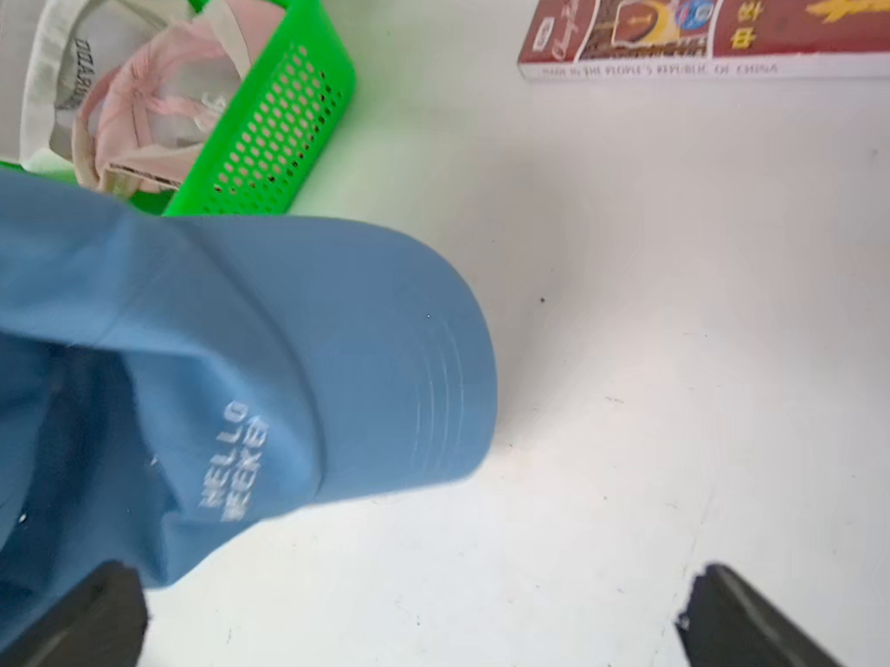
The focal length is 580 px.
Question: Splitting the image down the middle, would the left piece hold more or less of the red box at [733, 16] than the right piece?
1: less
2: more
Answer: 1

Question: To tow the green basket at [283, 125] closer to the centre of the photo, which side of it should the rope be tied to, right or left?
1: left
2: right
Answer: 2

